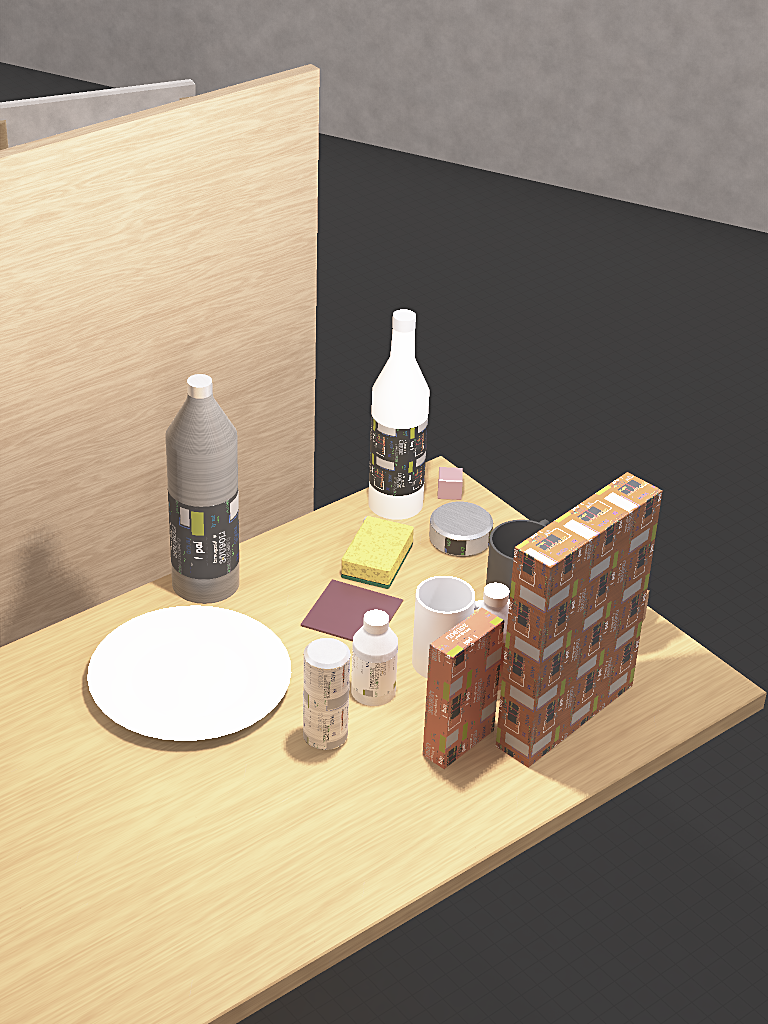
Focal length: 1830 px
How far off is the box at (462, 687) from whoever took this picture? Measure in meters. 2.1 metres.
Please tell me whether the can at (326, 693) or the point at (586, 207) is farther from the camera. The point at (586, 207).
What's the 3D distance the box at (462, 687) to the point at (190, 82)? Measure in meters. 2.0 metres.
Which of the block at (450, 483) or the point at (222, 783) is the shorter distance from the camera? The point at (222, 783).
